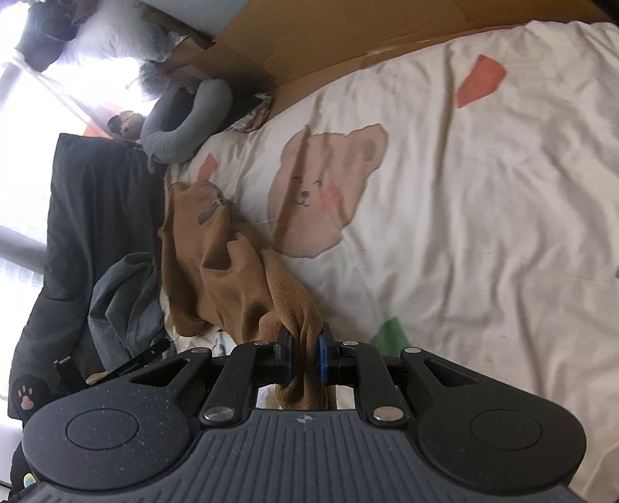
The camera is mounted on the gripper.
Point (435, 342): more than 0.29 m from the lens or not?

no

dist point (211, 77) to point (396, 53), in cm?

52.3 cm

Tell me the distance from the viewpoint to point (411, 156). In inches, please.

10.3 in

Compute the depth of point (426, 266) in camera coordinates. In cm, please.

22.2 cm

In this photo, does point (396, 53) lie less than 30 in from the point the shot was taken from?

yes

